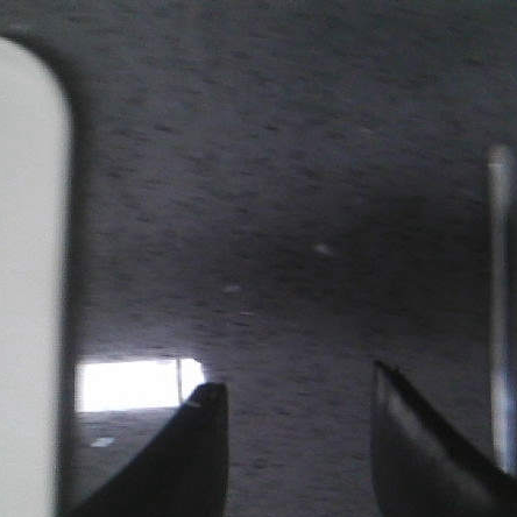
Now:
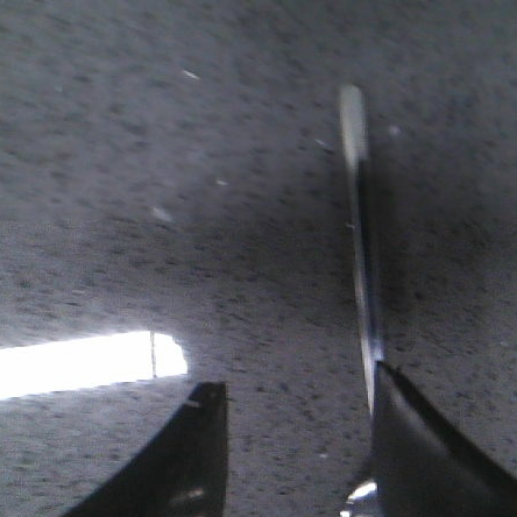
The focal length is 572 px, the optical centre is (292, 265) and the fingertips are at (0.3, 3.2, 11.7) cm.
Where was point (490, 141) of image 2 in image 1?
out of view
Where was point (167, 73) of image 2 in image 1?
[340, 127]
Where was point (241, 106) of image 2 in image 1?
[404, 158]
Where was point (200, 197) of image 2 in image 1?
[359, 236]
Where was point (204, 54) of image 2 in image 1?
[378, 112]
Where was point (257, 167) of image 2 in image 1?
[412, 212]
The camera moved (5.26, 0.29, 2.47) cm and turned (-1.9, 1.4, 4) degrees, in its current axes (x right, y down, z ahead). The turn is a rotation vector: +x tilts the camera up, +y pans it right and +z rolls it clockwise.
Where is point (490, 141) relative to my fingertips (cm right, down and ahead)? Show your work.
In image 1: out of view, so can't triangulate
Depth by eye ≈ 21.5 cm
Right of the camera = (x - centre x) * depth / focal length = (490 - 292) * 21.5 / 572 = 7.4 cm
Down from the camera = (y - centre y) * depth / focal length = (141 - 265) * 21.5 / 572 = -4.7 cm
From the fingertips = (right, down, depth) - fingertips = (7.4, -4.7, 21.5) - (0.3, 3.2, 11.7) = (7.1, -7.9, 9.8) cm
If I closed now, would that point be between the fingertips? no
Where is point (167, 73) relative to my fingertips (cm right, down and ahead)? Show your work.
In image 1: (340, 127)
Lens distortion: small
Without the rotation = (340, 127) rotated by (1.9, -1.4, -4) degrees = (316, 104)
Shift in x = 316 - 167 = 149 px
Pixels from centre = 316 - 292 = 24 px
Depth = (focal length * move right - pixels from centre * move ahead) / shift = (572 * 5.26 - 24 * 2.47) / 149 = (3008.72 - 59.28) / 149 = 2949.44 / 149 = 19.8 cm
Right of the camera = (x - centre x) * depth / focal length = (167 - 292) * 19.8 / 572 = -4.3 cm
Down from the camera = (y - centre y) * depth / focal length = (73 - 265) * 19.8 / 572 = -6.6 cm
From the fingertips = (right, down, depth) - fingertips = (-4.3, -6.6, 19.8) - (0.3, 3.2, 11.7) = (-4.6, -9.8, 8.1) cm
If I closed now, would that point be between the fingertips? no
